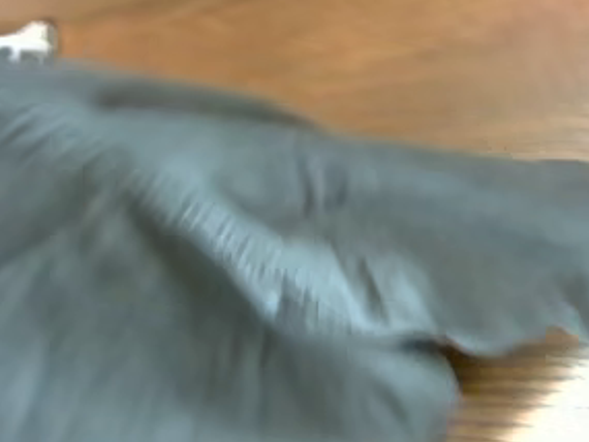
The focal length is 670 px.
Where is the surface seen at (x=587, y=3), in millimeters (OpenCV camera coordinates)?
(172, -127, 397)

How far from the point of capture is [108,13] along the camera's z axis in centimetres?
64.4

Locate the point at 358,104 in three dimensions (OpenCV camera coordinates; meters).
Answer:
(0.045, -0.080, 0.474)

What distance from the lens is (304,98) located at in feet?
1.641

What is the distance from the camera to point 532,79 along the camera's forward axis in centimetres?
40.8

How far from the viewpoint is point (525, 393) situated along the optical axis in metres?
0.375

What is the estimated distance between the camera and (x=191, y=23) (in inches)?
22.82

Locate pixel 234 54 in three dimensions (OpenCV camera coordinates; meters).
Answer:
(-0.047, -0.131, 0.546)

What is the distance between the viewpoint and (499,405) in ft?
1.252

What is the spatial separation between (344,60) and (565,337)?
0.801 feet

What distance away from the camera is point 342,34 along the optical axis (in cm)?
49.1

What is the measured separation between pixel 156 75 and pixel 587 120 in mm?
362

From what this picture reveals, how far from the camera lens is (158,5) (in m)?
0.607

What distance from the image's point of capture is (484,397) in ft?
1.270
